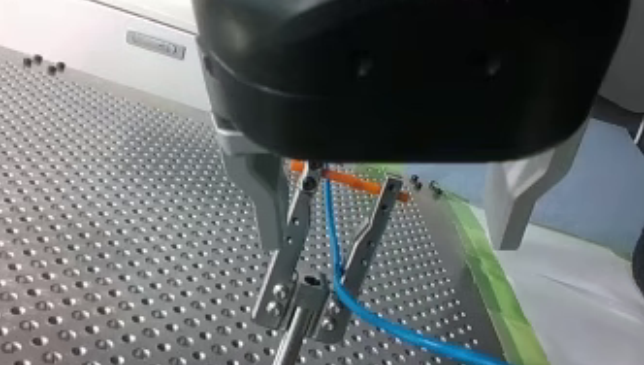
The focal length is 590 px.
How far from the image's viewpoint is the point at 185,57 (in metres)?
1.253

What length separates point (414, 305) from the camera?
0.479 meters

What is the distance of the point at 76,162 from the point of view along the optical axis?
21.04 inches

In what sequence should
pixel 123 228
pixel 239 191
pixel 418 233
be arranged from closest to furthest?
pixel 123 228
pixel 239 191
pixel 418 233

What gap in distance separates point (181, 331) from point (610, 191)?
919 mm

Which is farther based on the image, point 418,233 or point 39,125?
point 418,233

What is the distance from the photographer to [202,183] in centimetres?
58.0

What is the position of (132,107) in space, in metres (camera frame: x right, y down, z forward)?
(-0.230, -0.091, 0.735)

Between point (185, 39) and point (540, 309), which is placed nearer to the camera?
point (540, 309)

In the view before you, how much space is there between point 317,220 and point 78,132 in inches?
9.94

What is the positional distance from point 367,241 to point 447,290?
36.1 centimetres

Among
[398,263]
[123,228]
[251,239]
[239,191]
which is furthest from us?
[239,191]

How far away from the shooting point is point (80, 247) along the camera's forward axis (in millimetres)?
405

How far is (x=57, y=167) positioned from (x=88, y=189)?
0.044 m

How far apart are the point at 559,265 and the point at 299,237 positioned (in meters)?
0.621

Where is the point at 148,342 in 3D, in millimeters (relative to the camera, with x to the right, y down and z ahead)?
(-98, 91, 336)

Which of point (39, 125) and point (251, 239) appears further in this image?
point (39, 125)

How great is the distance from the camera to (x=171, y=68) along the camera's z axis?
1.252 meters

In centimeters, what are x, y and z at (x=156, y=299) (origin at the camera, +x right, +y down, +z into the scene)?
(-10.5, 7.4, 37.5)

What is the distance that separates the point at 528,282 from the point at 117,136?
462mm

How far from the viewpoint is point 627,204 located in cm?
102.3

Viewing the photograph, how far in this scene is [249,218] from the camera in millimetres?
540

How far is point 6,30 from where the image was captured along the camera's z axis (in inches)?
47.09
